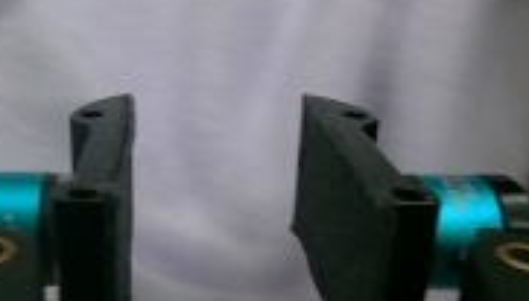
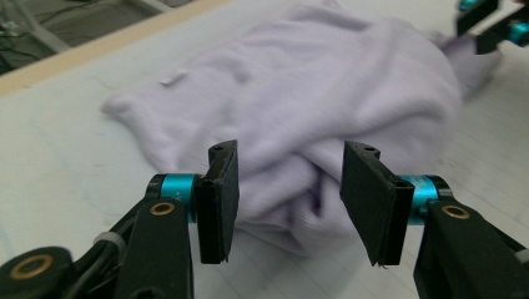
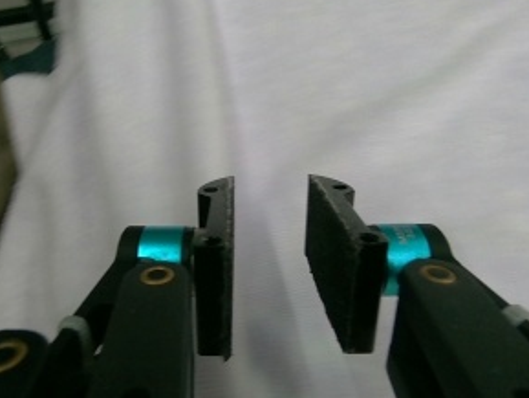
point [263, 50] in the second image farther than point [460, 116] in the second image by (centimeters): 5.9
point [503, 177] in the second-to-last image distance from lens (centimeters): 22.0
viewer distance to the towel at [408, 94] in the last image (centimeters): 18.4
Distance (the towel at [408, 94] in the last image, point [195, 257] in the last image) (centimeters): 14.6
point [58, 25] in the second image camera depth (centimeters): 156.8
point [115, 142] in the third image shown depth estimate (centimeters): 16.9
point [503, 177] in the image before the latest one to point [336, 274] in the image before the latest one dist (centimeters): 16.7
